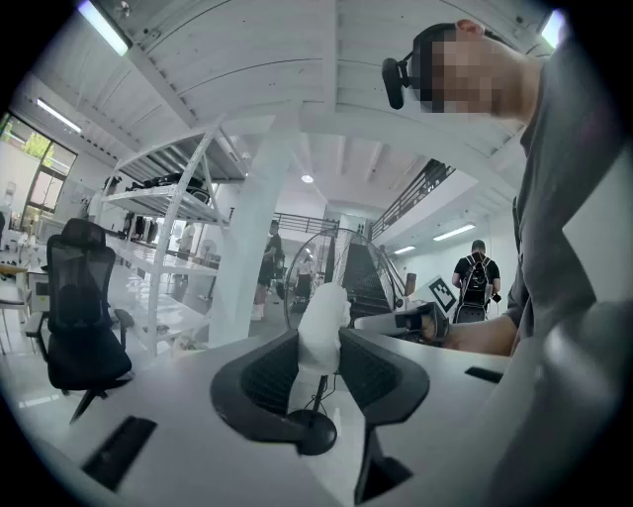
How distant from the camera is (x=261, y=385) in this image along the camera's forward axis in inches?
2.43

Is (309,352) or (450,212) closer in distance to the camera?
(309,352)

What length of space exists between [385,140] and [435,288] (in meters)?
1.678

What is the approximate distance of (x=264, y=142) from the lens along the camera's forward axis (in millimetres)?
1103

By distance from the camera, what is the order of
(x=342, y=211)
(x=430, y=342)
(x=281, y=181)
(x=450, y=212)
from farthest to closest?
(x=342, y=211)
(x=450, y=212)
(x=281, y=181)
(x=430, y=342)

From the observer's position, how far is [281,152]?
3.590 ft

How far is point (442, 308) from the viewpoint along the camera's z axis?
0.614ft

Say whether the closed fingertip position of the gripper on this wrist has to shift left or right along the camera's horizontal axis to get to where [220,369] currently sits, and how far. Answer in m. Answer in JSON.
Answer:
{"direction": "left", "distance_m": 0.052}

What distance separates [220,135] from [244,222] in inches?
24.30

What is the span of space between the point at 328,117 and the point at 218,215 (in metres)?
1.337

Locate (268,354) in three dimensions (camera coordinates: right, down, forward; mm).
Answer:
(-27, 56, 72)

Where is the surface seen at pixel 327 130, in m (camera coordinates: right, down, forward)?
(0.121, -1.277, 1.283)

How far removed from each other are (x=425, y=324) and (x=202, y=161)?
3.748ft

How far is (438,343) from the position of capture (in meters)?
0.162

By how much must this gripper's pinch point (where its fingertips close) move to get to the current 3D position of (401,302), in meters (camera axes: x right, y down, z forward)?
(0.147, 0.036, 0.134)

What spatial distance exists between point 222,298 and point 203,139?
1.024 metres

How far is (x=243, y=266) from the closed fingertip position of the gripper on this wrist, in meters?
0.970

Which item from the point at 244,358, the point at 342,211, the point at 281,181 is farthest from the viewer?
the point at 342,211

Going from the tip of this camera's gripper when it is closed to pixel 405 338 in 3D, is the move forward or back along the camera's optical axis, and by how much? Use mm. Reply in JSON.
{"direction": "forward", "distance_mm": 74}

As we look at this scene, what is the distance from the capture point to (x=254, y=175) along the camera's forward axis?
1.046 metres

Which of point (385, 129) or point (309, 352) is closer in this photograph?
point (309, 352)

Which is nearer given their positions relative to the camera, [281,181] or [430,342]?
[430,342]

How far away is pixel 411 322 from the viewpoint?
0.189 m

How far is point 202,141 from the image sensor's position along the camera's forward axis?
0.605 m

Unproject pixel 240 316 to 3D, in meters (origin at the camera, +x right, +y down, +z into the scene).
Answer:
(-0.542, 0.453, 0.962)

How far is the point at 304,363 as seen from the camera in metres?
0.096

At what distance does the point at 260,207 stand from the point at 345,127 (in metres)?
1.173
